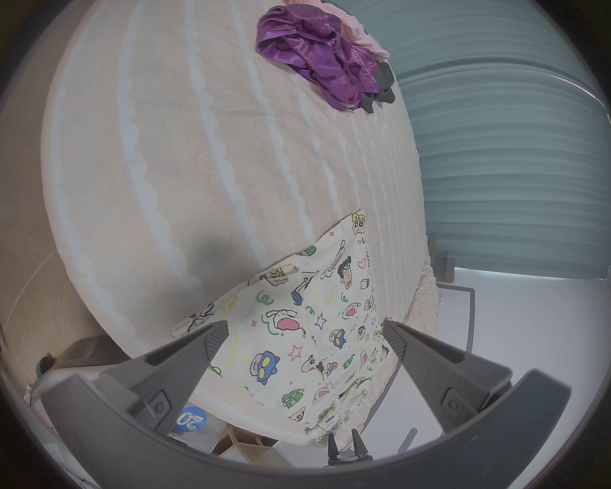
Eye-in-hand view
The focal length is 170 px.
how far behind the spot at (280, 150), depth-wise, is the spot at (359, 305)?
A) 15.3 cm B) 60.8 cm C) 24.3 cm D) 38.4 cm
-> A
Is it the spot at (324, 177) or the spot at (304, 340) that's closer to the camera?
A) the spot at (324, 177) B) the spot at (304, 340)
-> B
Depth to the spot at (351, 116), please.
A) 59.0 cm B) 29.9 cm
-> B
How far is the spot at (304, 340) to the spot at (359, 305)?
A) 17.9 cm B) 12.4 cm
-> A
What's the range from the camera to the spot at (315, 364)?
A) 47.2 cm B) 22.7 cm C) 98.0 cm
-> B
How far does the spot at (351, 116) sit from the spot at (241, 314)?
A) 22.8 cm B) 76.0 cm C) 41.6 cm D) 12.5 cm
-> C
